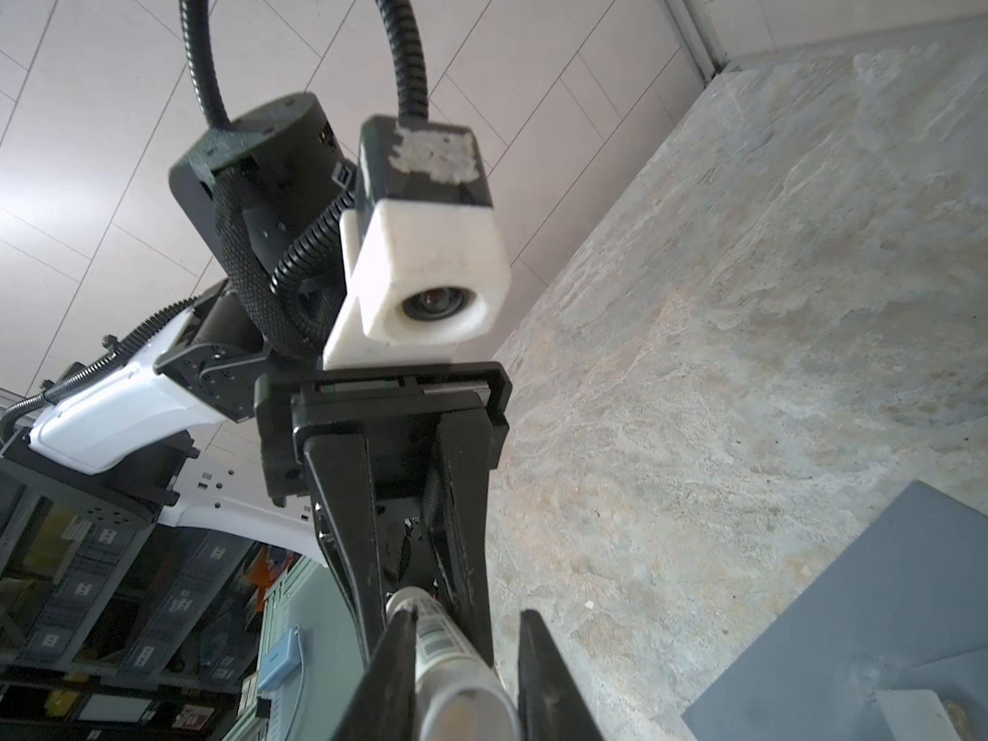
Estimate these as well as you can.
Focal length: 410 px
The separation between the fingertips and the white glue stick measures twelve millimetres.
